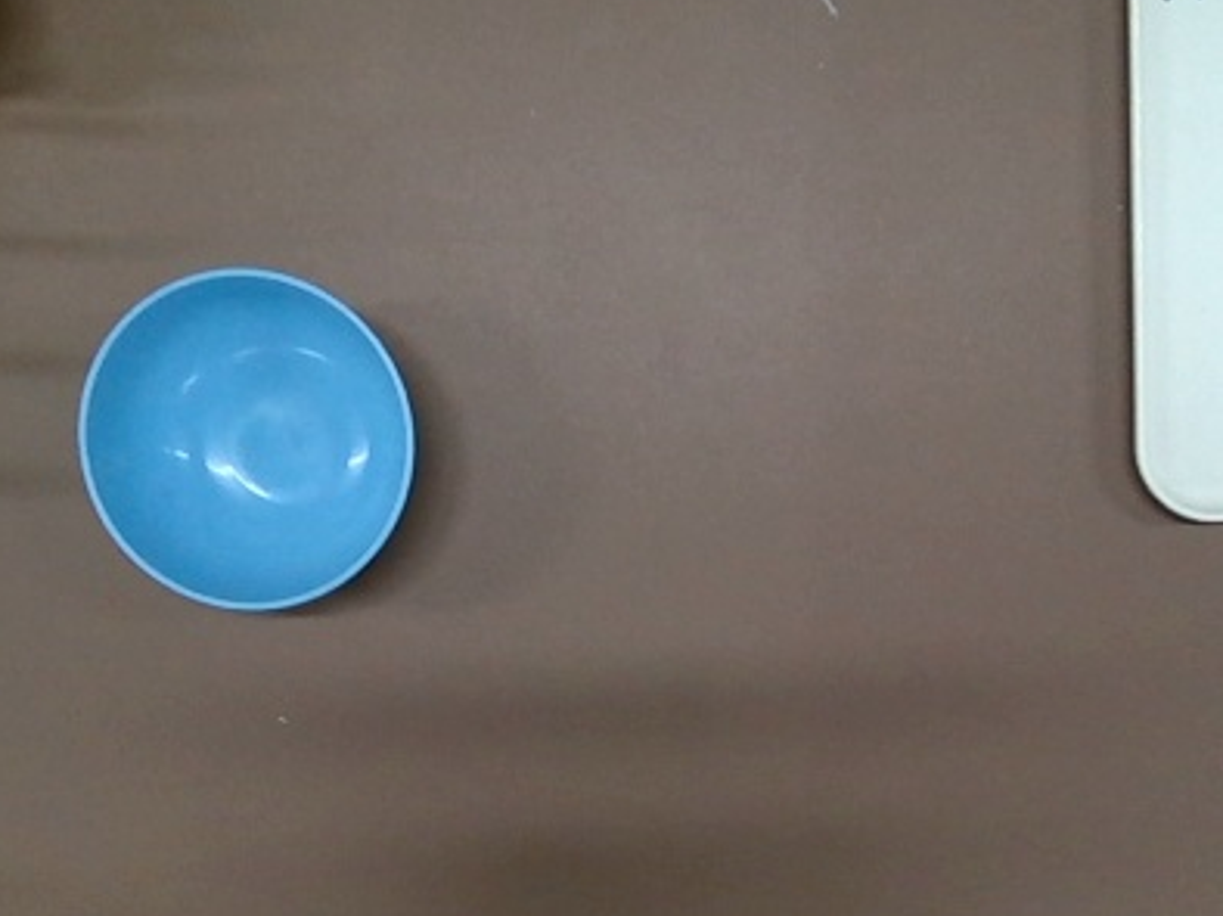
[request] Hey, how wide's the blue bowl at pixel <246, 439>?
1: 49 cm
2: 25 cm
3: 13 cm
[reply] 3
[request] Need depth of the blue bowl at pixel <246, 439> from the camera.
1: 105 cm
2: 216 cm
3: 51 cm
4: 443 cm
[reply] 3
